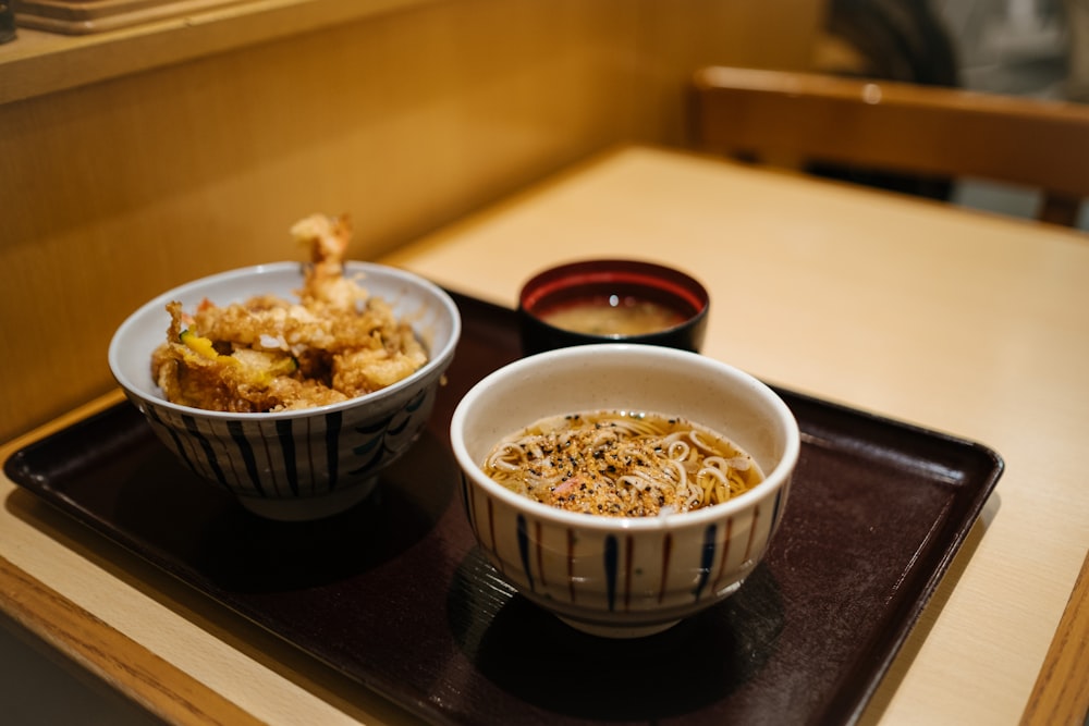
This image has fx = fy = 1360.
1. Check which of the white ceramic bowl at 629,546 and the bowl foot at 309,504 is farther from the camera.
The bowl foot.
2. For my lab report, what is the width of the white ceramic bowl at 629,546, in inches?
5.0 in.
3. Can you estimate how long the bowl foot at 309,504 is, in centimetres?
6.0 cm.
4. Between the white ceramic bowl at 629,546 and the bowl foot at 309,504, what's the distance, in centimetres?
18.8 cm.
